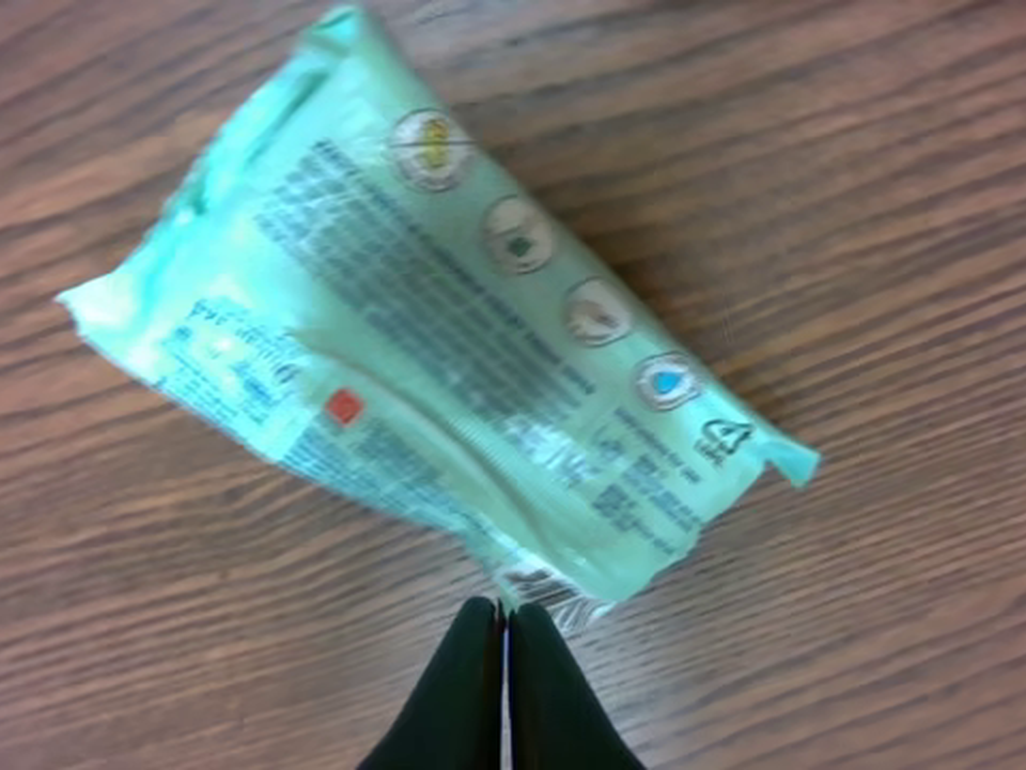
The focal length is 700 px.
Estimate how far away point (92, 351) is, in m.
0.143
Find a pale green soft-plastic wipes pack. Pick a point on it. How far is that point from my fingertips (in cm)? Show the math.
Where the fingertips would meet: at (509, 636), depth ≈ 9.5 cm
Pale green soft-plastic wipes pack: at (358, 302), depth ≈ 11.0 cm
Ahead = object depth − fingertip depth = 11.0 − 9.5 = 1.5 cm
Right of the fingertips ≈ -2.4 cm
Down from the fingertips ≈ -4.7 cm
Straight-line distance = √(ahead² + right² + down²) = √(1.5² + (-2.4)² + (-4.7)²) = 5.5 cm
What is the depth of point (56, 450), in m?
0.151
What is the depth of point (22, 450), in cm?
15.0
